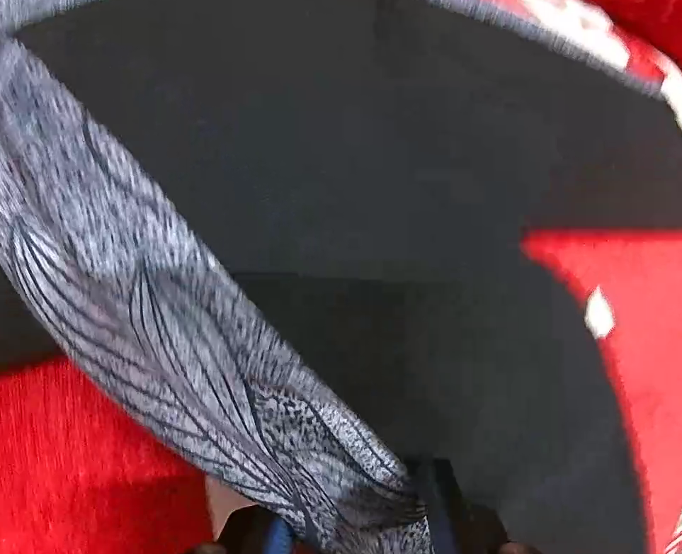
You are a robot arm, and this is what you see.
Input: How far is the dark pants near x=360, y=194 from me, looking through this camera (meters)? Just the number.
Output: 0.149
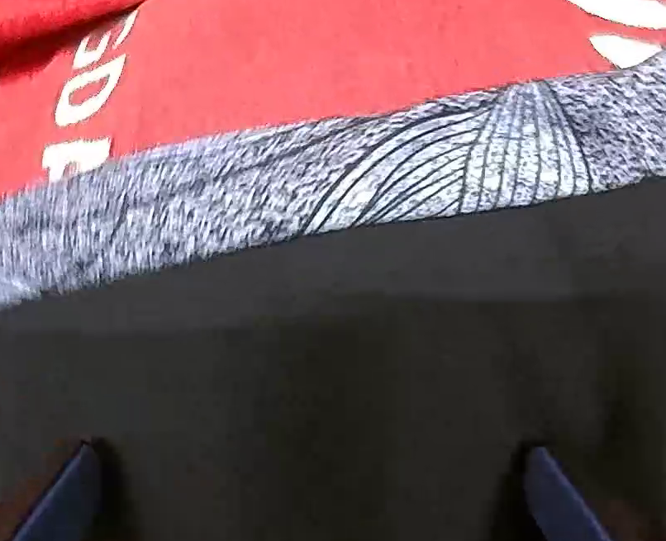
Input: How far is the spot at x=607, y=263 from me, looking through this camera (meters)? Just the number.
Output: 0.112
